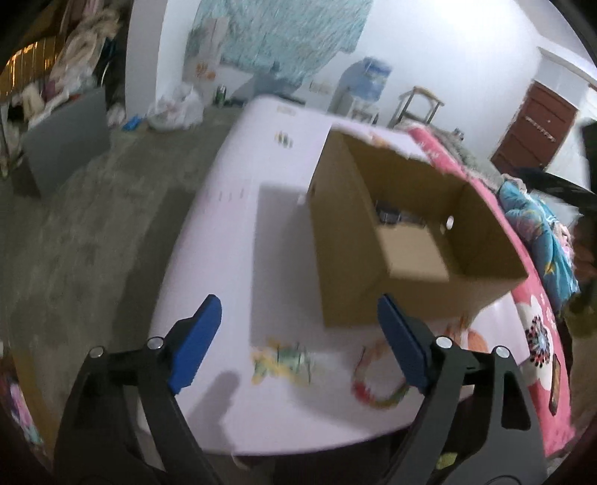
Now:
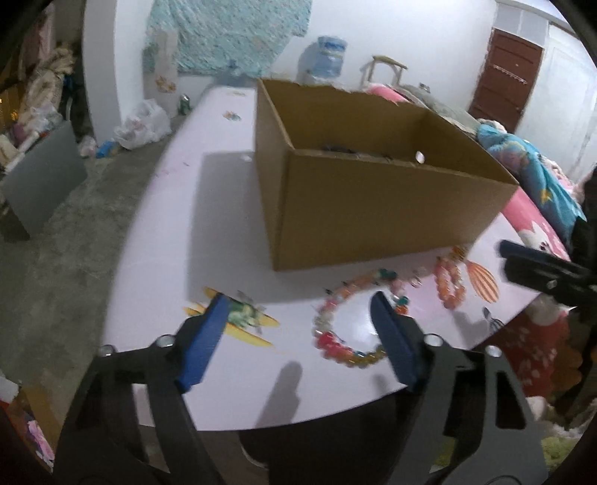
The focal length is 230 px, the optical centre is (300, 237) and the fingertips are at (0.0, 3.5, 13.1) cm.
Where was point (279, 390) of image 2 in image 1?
[317, 422]
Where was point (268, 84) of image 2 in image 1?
[350, 143]
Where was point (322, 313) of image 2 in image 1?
[359, 365]
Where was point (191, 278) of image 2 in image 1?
[253, 324]
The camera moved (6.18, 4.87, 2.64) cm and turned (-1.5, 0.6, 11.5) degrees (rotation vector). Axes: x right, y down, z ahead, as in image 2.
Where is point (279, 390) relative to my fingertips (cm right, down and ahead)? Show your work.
Match in image 1: (317, 422)
Lens distortion: too large to triangulate
Depth ≈ 13.1 cm
Right of the camera ≈ -1.4 cm
Down from the camera ≈ 10.4 cm
Offset = (right, down, depth) - fingertips = (-1.4, 10.4, 13.1) - (0.0, 3.5, 13.1) = (-1.4, 6.9, 0.0) cm
Between the fingers? no
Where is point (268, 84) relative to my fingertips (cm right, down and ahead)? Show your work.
Match in image 1: (350, 143)
Lens distortion: too large to triangulate
Depth ≈ 24.8 cm
Right of the camera ≈ -4.2 cm
Down from the camera ≈ -19.9 cm
Offset = (right, down, depth) - fingertips = (-4.2, -19.9, 24.8) - (0.0, 3.5, 13.1) = (-4.2, -23.4, 11.7) cm
Between the fingers? no
